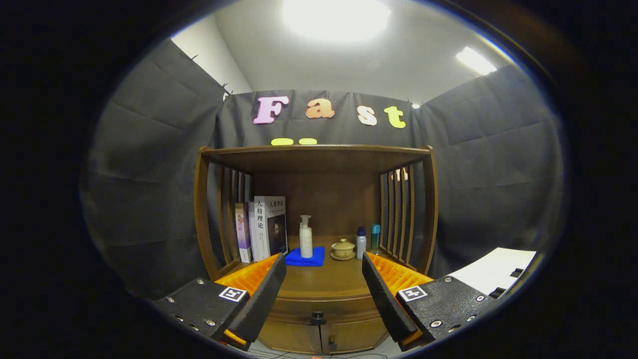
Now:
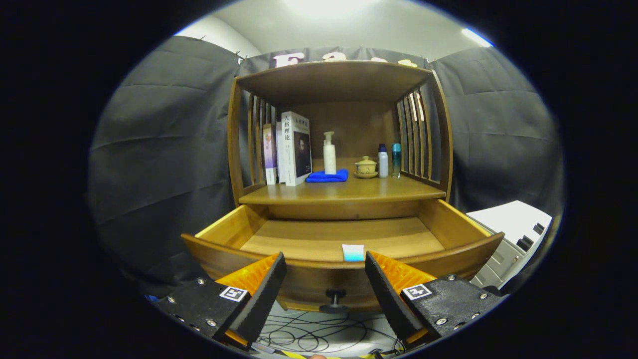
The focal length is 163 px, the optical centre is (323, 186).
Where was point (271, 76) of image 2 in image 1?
[243, 154]
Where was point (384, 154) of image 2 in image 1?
[362, 238]
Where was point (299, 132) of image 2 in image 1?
[274, 217]
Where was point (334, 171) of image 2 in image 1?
[310, 254]
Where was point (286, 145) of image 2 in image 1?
[260, 233]
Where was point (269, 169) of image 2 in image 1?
[243, 249]
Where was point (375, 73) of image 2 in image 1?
[361, 155]
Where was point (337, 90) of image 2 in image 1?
[318, 167]
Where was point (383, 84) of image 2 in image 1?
[370, 163]
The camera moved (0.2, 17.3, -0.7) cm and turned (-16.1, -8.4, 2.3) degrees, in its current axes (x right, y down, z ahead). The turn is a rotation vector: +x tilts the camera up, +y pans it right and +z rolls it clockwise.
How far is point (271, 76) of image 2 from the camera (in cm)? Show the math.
Same point in image 1: (243, 154)
Lens distortion: too large to triangulate
Estimated depth ≈ 32.3 cm
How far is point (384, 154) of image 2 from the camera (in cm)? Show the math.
Same point in image 1: (362, 238)
Lens distortion: too large to triangulate
Estimated depth ≈ 53.0 cm
